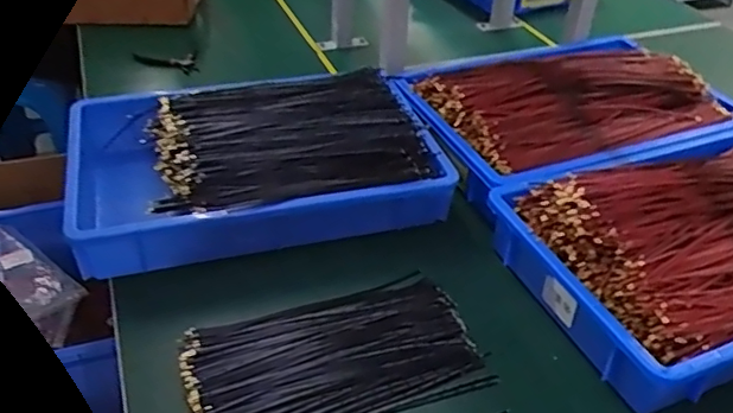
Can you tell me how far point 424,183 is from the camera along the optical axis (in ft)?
2.49

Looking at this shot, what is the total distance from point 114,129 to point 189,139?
131 millimetres

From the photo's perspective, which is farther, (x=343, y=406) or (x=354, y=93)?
(x=354, y=93)

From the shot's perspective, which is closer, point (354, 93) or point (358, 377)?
point (358, 377)

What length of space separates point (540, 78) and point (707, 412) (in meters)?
0.47

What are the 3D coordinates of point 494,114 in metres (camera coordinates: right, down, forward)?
(0.160, -0.115, 0.857)

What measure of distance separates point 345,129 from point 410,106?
0.366 feet

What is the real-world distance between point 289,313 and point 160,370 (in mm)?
135

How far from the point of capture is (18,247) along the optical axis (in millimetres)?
1091

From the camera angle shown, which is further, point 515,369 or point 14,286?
point 14,286

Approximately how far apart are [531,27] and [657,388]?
954 millimetres

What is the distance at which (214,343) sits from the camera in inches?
25.60

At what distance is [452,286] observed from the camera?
758 millimetres

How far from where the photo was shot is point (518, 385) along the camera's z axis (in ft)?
2.17

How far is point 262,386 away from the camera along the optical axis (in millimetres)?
614

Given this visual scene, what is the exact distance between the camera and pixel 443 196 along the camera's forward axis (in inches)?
31.30

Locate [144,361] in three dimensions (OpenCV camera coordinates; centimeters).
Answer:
(-20.5, 14.2, 62.8)

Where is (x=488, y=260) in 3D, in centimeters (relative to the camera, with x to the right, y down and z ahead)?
(14.0, 6.2, 78.9)

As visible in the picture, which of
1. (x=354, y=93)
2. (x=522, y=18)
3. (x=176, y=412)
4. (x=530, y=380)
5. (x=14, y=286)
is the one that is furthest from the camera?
(x=522, y=18)

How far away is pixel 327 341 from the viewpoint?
2.143 feet

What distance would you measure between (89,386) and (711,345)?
2.615 feet

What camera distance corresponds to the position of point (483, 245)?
0.82m

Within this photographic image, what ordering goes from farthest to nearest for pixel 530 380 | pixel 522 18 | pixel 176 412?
pixel 522 18 > pixel 530 380 > pixel 176 412
